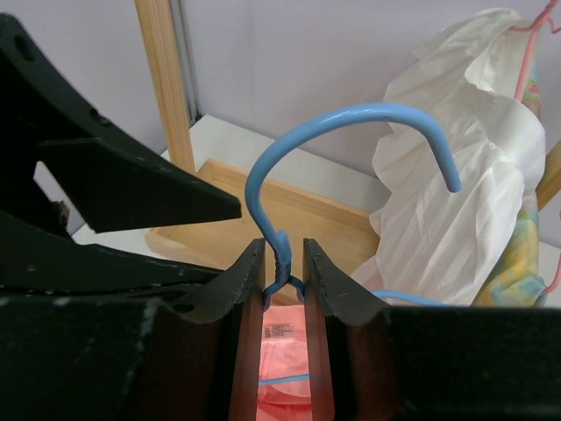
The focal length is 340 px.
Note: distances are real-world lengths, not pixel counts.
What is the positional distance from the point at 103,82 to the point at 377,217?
1.830 feet

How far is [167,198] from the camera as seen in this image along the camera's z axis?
0.165m

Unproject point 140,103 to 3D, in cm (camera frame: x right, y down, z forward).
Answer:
(-31.9, -20.6, 75.9)

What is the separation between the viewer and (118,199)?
15.9 centimetres

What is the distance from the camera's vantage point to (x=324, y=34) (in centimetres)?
65.4

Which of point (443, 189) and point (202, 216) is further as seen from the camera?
point (443, 189)

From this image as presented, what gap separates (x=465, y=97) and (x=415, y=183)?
106mm

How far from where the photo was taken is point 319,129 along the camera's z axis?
0.339 feet

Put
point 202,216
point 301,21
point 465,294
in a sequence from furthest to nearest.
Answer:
point 301,21 → point 465,294 → point 202,216

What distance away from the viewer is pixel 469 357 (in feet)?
0.120

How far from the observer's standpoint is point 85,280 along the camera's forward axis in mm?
99

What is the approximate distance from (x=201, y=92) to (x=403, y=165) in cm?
62.5

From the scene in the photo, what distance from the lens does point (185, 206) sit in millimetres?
171

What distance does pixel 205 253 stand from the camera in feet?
2.095

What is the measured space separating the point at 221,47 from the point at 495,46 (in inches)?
23.21

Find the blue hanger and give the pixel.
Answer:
(351, 118)

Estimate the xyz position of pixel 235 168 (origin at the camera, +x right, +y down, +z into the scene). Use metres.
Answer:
(-0.109, -0.064, 0.745)
